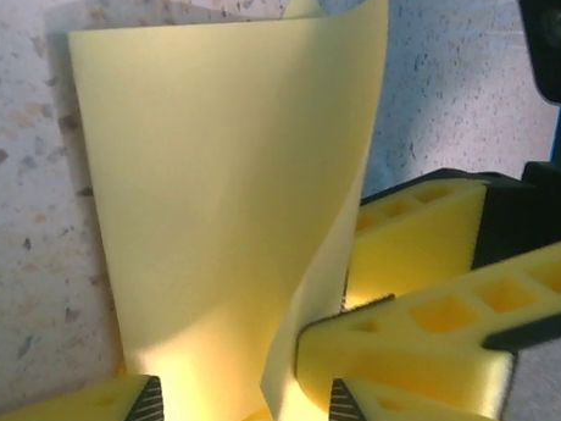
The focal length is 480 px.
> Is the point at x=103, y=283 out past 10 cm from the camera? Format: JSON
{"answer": false}
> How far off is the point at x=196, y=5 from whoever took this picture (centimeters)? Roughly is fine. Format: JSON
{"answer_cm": 9}
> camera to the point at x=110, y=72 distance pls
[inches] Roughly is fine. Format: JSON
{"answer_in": 3}
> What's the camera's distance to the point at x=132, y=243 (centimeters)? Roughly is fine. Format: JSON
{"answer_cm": 9}
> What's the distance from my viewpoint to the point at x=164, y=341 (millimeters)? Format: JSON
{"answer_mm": 97}
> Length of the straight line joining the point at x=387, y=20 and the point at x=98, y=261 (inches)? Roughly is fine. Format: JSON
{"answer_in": 5}
